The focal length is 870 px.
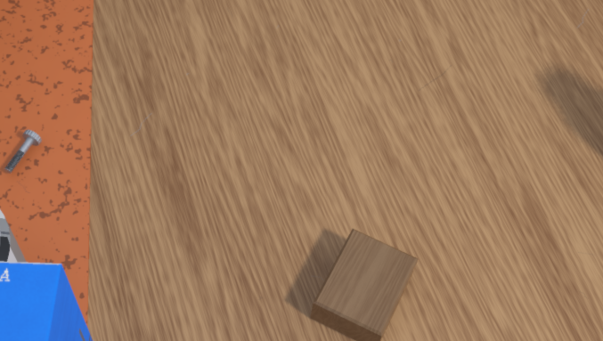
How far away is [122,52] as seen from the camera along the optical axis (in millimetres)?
604

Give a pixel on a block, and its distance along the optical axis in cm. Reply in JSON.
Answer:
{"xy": [363, 288], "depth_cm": 49.4}

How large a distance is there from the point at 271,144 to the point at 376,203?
0.08 meters

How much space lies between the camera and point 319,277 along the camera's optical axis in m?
0.52

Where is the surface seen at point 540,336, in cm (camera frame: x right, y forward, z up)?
(14.0, 51.3, -9.7)

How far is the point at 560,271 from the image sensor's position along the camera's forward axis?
0.54m

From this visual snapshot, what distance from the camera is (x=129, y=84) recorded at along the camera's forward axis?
0.59 metres

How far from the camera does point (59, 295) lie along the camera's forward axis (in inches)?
11.56

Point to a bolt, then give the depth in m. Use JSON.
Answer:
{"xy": [23, 149], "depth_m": 0.547}

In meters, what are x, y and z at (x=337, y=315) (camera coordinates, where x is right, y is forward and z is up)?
(0.020, 0.488, -0.081)

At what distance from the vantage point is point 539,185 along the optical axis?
56.8 cm

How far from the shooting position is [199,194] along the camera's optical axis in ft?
1.80

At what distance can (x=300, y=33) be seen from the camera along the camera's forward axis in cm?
62.3
